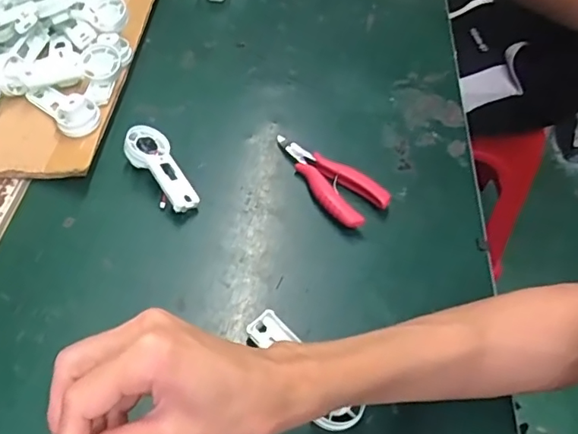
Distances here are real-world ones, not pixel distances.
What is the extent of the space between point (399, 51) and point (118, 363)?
1.663 ft

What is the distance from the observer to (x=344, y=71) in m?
0.588

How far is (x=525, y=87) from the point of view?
0.841m

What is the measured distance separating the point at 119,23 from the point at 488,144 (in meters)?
0.703

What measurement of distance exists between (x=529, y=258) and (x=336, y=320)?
1081mm

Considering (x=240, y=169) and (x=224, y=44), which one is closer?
(x=240, y=169)

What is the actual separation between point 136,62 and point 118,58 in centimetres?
5.6

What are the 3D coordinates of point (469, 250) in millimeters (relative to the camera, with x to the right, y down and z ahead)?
(146, 28, 459)

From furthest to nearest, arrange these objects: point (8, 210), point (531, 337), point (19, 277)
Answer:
point (8, 210), point (19, 277), point (531, 337)

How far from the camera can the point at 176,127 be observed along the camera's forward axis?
1.668ft

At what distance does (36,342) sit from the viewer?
1.200ft

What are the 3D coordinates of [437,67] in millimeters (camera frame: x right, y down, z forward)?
(162, -165, 611)

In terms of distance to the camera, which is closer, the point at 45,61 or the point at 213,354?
the point at 213,354

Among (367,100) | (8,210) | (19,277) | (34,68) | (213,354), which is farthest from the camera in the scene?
(367,100)

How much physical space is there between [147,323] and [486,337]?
0.668 feet

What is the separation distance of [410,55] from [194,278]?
369 millimetres

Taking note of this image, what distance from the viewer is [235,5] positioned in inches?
25.51

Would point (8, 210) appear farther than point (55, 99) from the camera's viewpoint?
No

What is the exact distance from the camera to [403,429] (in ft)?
1.150

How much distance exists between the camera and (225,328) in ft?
1.292

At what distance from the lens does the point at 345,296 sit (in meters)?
0.422

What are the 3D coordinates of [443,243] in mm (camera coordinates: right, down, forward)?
(128, 22, 462)

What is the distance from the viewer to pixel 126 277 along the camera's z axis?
15.82 inches
